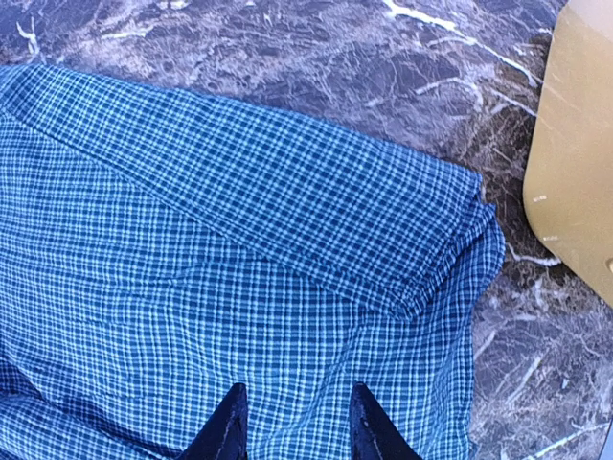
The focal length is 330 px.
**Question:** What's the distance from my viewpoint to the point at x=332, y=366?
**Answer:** Roughly 17.0 cm

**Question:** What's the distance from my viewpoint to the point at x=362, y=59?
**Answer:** Roughly 20.3 cm

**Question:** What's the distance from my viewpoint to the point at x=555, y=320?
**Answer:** Roughly 18.6 cm

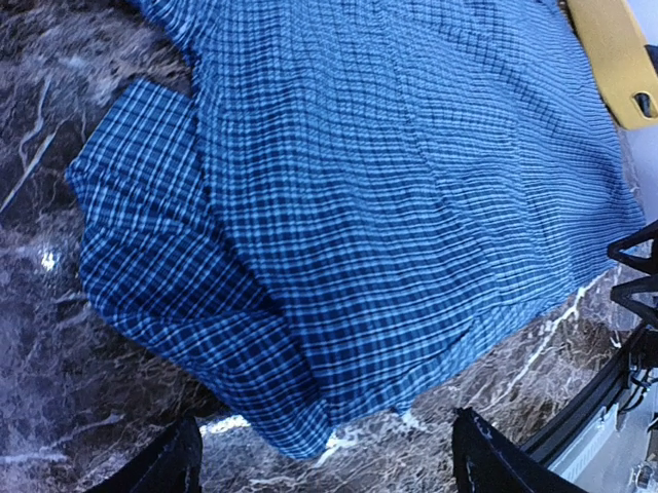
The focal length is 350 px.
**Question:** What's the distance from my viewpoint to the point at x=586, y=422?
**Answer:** Roughly 29.5 cm

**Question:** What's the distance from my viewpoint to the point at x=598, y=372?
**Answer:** Roughly 31.5 cm

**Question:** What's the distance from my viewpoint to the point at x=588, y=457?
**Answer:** Roughly 29.7 cm

